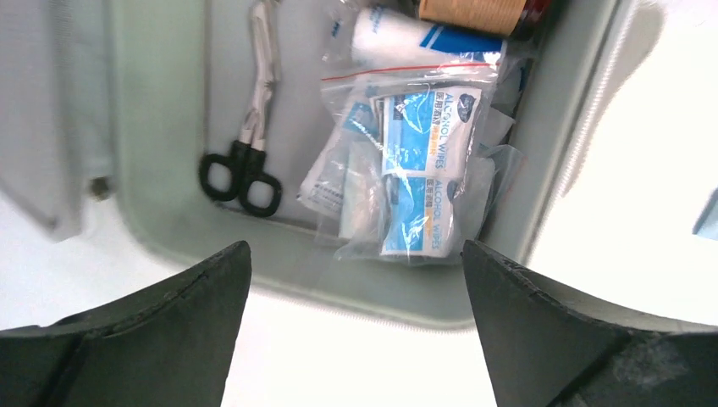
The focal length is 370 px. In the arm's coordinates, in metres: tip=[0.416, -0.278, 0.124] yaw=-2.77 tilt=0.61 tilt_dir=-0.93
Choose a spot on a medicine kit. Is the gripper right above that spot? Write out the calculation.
Medicine kit: at (312, 143)
Where the gripper would land: (379, 199)
Error right in the picture: about -0.049 m
Error up in the picture: about 0.028 m
Picture right, in the arm's axes = (cos(yaw), sin(yaw)) = (cos(-2.77), sin(-2.77)) = (-0.932, -0.363)
Picture up, in the arm's axes = (-sin(yaw), cos(yaw)) = (0.363, -0.932)
Move = error right * picture right + error up * picture up = -0.049 * (-0.932, -0.363) + 0.028 * (0.363, -0.932) = (0.056, -0.008) m
Goal = tip + move = (0.416, -0.278) + (0.056, -0.008) = (0.472, -0.286) m
Distance to move = sqrt(0.056^2 + (-0.008)^2) = 0.057 m
Lined up (within 0.02 m)? 0.057 >= 0.02, so no
